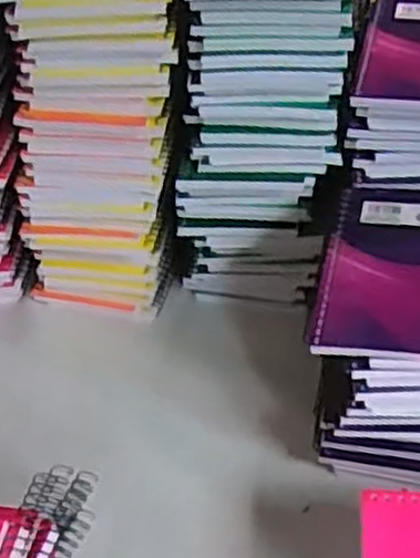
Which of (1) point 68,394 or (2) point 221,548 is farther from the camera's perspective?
(1) point 68,394

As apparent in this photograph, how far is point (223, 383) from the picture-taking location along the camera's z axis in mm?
534

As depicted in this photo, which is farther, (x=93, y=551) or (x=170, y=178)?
(x=170, y=178)

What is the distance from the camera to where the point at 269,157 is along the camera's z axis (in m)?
0.508

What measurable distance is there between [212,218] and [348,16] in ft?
0.540

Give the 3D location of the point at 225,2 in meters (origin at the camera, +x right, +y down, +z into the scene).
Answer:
(0.008, -0.148, 0.436)

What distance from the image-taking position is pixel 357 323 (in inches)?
16.14

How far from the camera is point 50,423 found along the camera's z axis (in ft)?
1.673

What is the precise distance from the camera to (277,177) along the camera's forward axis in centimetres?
51.7

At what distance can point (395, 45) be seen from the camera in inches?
19.97

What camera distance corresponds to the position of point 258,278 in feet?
1.874

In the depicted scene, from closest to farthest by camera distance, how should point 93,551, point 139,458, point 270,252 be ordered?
point 93,551 → point 139,458 → point 270,252

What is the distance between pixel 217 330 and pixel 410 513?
0.223 meters

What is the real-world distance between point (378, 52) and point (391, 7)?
2.18 inches

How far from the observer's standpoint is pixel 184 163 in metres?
0.520

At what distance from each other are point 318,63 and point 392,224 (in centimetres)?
10.0

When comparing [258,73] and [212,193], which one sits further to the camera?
[212,193]

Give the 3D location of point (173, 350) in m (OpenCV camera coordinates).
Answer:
(-0.025, 0.049, 0.555)

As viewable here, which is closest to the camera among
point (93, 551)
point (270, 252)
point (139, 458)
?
point (93, 551)

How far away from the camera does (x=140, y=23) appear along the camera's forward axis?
446mm

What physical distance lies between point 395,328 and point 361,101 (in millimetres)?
142

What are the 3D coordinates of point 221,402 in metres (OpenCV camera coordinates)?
(0.007, 0.079, 0.522)

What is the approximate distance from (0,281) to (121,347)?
10.7cm
